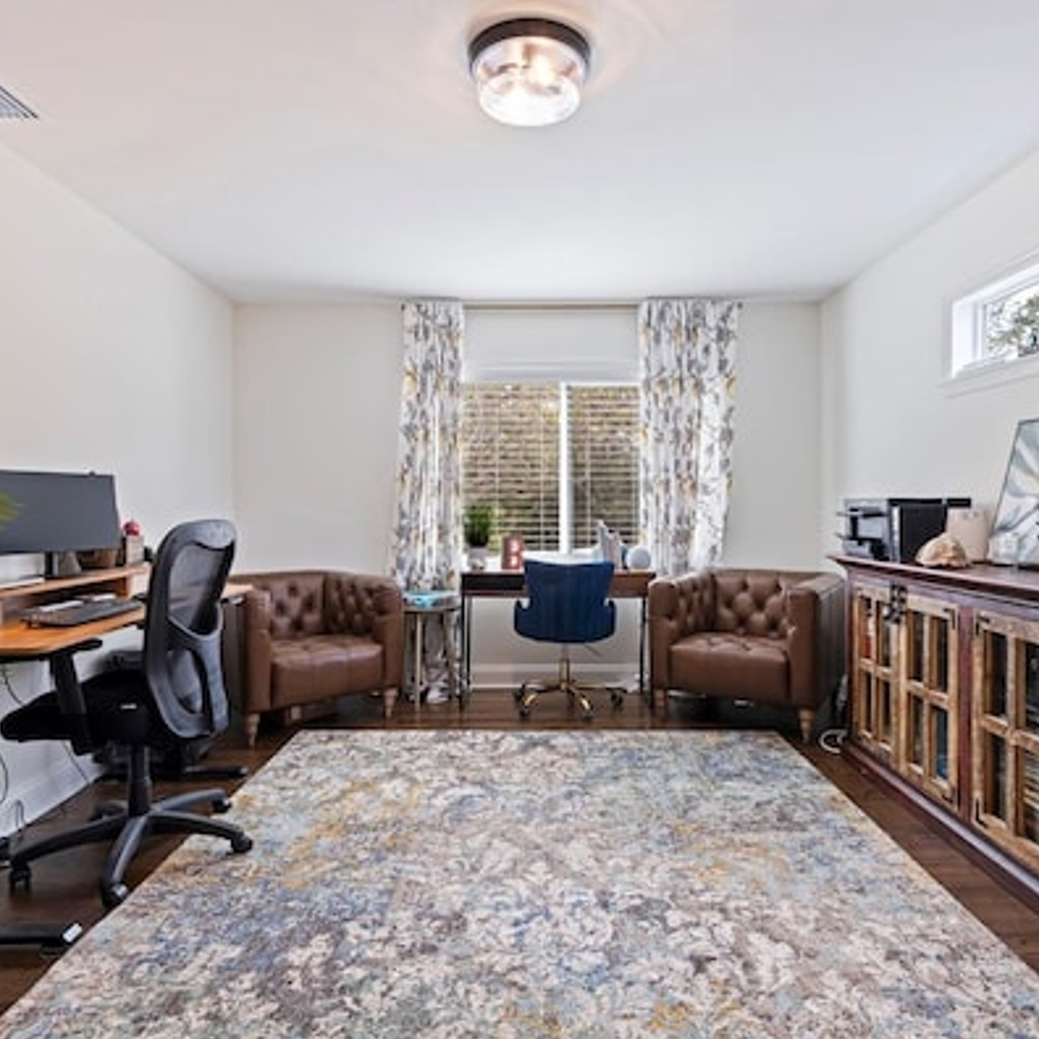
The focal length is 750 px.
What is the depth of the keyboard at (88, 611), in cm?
251.8
